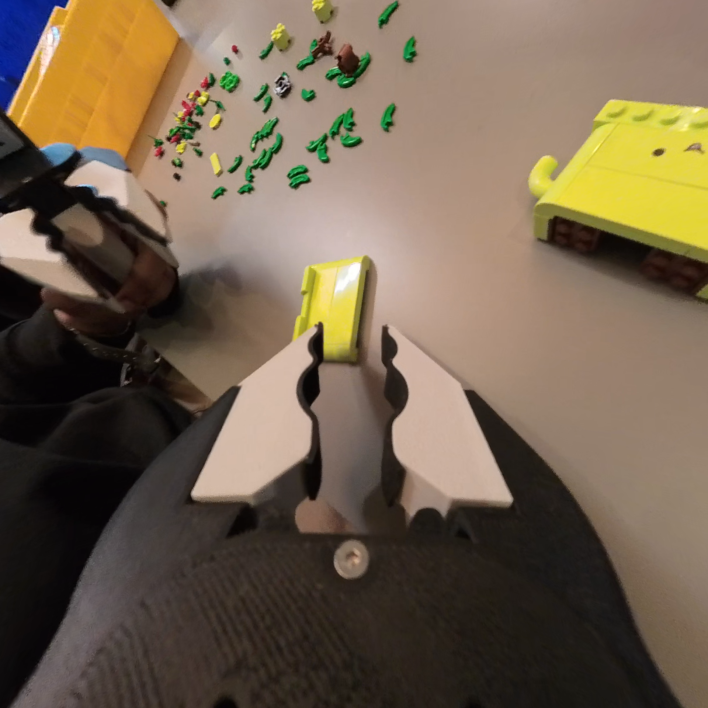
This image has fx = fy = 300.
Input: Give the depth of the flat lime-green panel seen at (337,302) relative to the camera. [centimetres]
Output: 17.4 cm.
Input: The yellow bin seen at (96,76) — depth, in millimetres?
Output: 396 mm.
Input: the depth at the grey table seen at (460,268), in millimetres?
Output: 149 mm.
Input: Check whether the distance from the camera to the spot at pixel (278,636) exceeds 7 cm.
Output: Nope.
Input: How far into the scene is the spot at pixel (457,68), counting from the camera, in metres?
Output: 0.177 m.
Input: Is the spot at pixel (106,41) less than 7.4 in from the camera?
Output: Nope.
